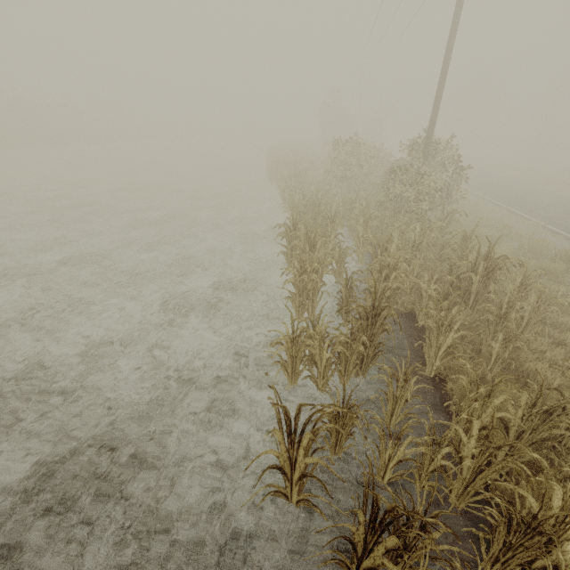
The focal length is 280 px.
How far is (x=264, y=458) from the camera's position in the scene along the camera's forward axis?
3.96 metres

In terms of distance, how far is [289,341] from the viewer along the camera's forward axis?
4.59m

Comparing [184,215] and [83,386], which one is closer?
[83,386]

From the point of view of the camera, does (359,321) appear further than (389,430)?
Yes

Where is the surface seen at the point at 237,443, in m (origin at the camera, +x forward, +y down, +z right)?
(4.11, 2.29, -0.69)

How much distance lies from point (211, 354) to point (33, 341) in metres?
3.59

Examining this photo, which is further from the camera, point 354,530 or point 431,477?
point 431,477

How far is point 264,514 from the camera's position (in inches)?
133

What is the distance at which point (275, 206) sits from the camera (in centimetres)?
1602

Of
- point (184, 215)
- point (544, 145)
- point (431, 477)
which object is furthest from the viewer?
point (544, 145)

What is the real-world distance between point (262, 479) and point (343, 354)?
6.91ft

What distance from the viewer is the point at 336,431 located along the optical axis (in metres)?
3.66

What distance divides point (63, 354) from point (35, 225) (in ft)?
29.4

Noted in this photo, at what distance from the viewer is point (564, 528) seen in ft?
7.48

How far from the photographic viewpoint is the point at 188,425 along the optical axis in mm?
4324

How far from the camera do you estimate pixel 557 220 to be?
13992mm

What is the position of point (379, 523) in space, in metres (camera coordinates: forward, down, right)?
(2.15, 1.80, 0.72)

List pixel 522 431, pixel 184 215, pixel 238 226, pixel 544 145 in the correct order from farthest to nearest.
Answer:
pixel 544 145 → pixel 184 215 → pixel 238 226 → pixel 522 431

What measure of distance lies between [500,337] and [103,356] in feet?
23.2

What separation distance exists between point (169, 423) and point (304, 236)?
5.21 meters

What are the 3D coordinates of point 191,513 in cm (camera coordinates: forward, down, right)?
(337, 270, -110)

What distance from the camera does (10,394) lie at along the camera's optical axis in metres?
4.64
